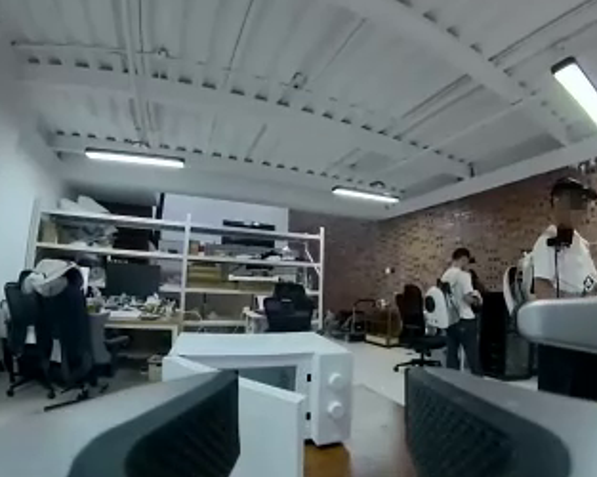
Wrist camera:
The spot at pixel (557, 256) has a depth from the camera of 53.2 inches.
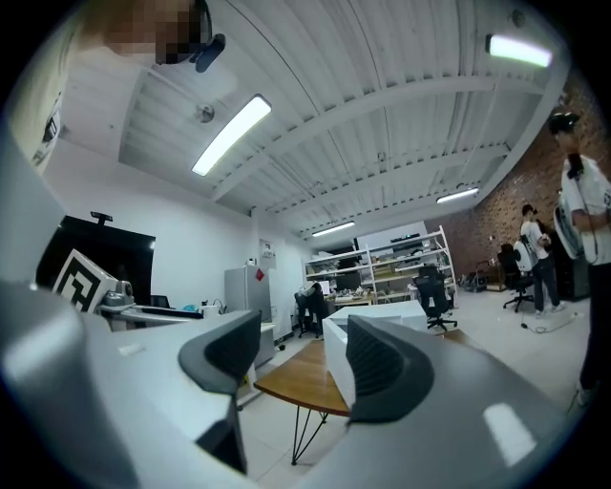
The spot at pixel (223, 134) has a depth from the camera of 58.9 inches.
